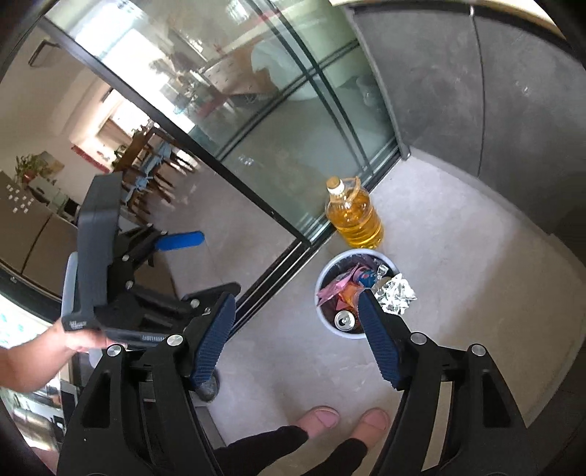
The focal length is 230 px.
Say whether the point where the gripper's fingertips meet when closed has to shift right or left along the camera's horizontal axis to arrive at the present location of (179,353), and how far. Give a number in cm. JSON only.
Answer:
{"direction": "left", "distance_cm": 4.4}

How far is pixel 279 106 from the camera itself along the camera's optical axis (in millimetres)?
531

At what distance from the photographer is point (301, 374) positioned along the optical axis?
0.703 meters

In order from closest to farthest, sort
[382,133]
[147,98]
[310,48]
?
1. [147,98]
2. [310,48]
3. [382,133]

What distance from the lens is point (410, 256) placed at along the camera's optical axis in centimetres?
69.3

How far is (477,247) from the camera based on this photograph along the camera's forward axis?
1.874ft

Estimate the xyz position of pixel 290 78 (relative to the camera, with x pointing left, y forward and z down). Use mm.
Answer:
(15, 494, -433)

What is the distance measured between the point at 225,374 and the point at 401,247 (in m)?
0.918

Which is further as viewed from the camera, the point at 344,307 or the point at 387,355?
the point at 344,307

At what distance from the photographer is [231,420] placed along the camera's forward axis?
2.399ft

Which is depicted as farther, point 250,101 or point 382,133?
point 382,133

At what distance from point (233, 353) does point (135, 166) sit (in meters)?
2.221

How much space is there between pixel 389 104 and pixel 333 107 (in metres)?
0.217

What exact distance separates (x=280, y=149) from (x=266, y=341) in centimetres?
71.1

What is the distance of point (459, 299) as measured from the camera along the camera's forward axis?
0.550m

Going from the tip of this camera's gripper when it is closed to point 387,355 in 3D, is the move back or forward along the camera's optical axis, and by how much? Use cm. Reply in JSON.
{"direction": "back", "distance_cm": 5.3}

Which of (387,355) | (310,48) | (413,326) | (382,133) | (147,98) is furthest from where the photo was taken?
(382,133)

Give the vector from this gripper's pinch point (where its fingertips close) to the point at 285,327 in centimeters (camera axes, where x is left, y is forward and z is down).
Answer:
(4.2, 68.9, 30.3)

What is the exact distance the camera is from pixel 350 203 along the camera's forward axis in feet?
2.018

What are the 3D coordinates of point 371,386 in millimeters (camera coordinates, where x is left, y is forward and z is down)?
(-240, 573, 467)

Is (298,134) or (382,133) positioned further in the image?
(382,133)

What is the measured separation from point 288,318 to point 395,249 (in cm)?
47.1

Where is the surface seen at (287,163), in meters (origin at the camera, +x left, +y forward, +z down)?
(0.026, 0.653, -0.228)

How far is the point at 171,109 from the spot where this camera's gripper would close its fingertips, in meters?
0.510

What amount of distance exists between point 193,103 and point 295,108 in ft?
0.933

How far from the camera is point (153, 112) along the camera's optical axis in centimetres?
35.7

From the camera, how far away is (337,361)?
2.187 ft
